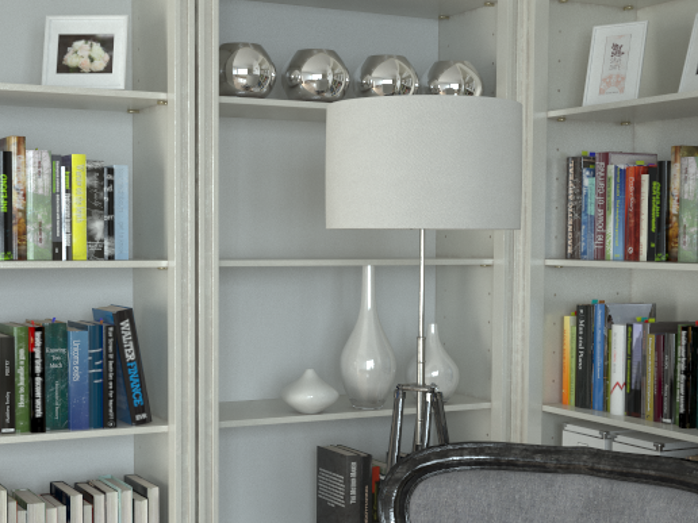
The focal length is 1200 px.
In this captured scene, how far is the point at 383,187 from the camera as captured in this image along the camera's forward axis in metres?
2.47

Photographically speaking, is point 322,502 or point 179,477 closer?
point 179,477

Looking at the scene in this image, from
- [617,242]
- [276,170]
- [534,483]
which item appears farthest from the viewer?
[276,170]

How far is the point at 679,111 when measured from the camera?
320cm

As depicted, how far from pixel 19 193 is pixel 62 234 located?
0.46ft

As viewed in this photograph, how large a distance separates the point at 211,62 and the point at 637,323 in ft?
4.27

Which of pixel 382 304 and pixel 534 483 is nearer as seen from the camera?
pixel 534 483

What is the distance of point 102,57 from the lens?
9.52 ft

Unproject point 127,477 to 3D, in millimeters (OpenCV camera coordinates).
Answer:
(-571, 559, 3057)

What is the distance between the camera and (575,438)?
3.31 meters

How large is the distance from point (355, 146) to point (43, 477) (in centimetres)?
131

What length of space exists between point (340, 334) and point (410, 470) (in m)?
1.10

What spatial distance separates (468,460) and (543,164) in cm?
113

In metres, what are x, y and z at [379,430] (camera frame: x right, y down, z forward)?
(0.09, 0.51, 3.62)

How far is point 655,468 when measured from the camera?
7.72 feet

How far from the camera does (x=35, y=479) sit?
311cm

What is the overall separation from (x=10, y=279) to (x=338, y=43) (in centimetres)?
117

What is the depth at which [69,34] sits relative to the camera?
292 cm

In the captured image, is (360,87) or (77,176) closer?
(77,176)

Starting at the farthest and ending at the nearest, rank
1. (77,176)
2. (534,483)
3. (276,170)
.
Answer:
1. (276,170)
2. (77,176)
3. (534,483)

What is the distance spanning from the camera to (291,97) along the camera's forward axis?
10.4ft

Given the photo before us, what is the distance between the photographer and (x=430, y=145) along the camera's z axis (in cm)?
244

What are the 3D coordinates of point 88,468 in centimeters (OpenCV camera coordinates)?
(-70, 56, 318)
